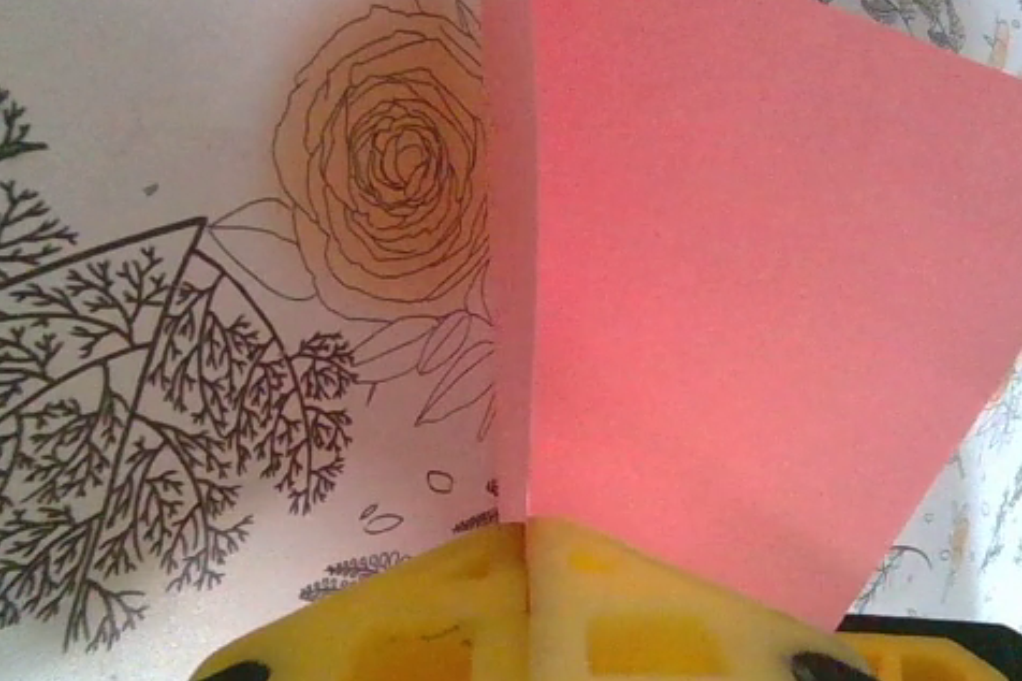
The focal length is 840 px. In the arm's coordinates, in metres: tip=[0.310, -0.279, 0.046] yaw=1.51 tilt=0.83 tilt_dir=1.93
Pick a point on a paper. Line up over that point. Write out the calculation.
Paper: at (743, 383)
Where the gripper would land: (379, 488)
Error right in the picture: about 0.051 m
Error up in the picture: about 0.008 m
Picture right, in the arm's axes = (cos(yaw), sin(yaw)) = (cos(1.51), sin(1.51)) = (0.061, 0.998)
Picture up, in the arm's axes = (-sin(yaw), cos(yaw)) = (-0.998, 0.061)
Move = error right * picture right + error up * picture up = 0.051 * (0.061, 0.998) + 0.008 * (-0.998, 0.061) = (-0.005, 0.051) m
Target = tip + move = (0.310, -0.279) + (-0.005, 0.051) = (0.305, -0.228) m
Distance to move = sqrt((-0.005)^2 + 0.051^2) = 0.051 m
Lined up before the move (within 0.02 m)? 0.051 >= 0.02, so no
